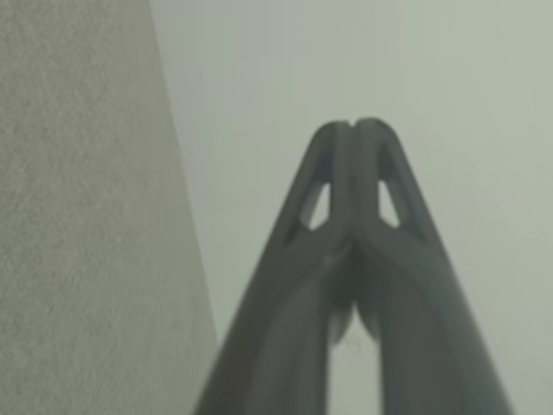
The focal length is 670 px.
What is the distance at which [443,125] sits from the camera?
0.70m

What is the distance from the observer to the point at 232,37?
2.152 ft

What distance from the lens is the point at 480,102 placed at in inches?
26.47

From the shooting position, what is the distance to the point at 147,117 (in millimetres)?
404

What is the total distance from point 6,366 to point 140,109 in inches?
6.42

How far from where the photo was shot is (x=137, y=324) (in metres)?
0.41

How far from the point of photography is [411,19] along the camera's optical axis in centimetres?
61.7

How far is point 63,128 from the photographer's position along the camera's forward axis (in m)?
0.30

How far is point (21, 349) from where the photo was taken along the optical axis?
11.24 inches

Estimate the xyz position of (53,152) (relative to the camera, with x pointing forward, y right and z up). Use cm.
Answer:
(29.5, -9.4, 2.4)

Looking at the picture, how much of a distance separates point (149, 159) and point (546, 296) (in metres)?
0.64

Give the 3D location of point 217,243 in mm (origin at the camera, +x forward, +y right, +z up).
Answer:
(859, -73, -41)

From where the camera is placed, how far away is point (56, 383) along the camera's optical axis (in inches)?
12.51

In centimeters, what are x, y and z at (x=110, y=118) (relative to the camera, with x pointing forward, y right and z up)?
(35.1, -8.5, 4.6)
